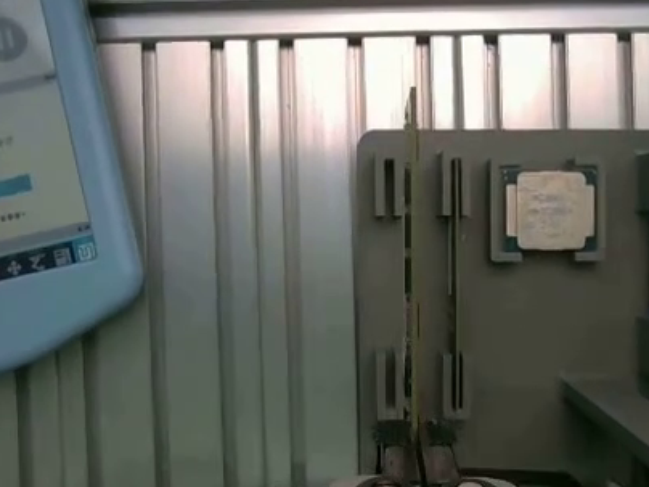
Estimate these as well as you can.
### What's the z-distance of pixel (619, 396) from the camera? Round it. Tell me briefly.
0.32 meters from the camera.

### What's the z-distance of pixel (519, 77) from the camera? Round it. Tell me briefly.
0.36 meters from the camera.

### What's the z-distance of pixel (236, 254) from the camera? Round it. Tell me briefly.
0.37 meters from the camera.

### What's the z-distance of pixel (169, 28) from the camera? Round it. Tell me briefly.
0.37 meters from the camera.

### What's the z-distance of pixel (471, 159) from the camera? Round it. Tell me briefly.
0.35 meters from the camera.

